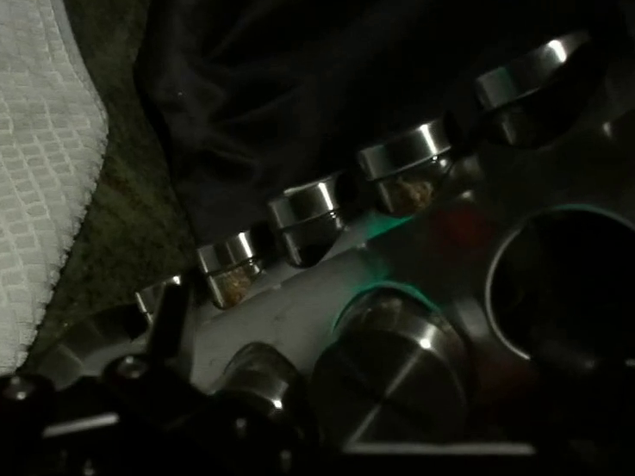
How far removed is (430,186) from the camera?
26.6 centimetres

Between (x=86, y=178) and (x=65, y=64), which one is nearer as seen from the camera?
(x=86, y=178)

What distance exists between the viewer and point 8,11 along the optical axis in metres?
0.45

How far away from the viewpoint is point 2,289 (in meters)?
0.32

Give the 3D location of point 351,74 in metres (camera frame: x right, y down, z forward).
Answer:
(0.031, -0.153, 0.599)

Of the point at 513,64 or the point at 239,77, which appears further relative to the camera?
the point at 239,77

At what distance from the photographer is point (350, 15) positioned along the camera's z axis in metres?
0.60

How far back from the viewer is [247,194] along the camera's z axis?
0.56 m

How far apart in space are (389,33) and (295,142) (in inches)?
5.09

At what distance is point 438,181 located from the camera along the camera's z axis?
264 millimetres

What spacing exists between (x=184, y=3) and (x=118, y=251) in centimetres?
29.9

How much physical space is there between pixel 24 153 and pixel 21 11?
0.14m

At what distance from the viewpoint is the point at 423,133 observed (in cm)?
26.2

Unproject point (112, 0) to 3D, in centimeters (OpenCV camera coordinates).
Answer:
(-18.6, -21.7, 55.8)

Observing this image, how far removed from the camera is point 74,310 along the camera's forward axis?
1.270 ft

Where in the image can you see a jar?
(392, 379)

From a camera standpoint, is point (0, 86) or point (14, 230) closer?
point (14, 230)

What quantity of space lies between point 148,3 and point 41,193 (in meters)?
0.30
